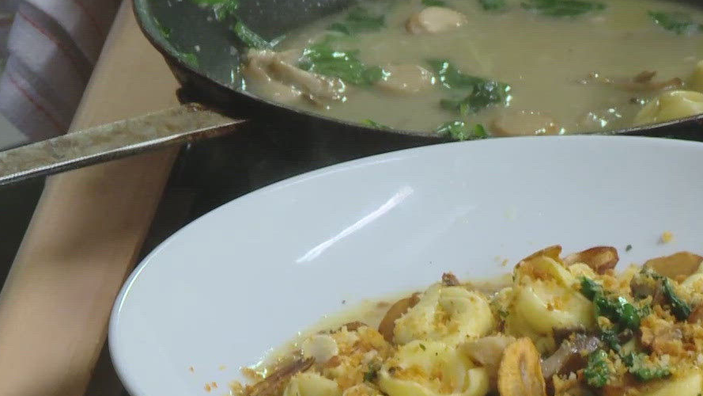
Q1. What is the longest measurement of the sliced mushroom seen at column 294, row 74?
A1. Roughly 3.8 cm

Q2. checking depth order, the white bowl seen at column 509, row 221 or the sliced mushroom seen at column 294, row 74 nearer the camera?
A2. The white bowl

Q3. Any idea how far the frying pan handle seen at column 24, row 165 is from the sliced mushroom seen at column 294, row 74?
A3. Roughly 15.7 cm

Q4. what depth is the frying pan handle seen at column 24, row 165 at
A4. Roughly 65.0 cm

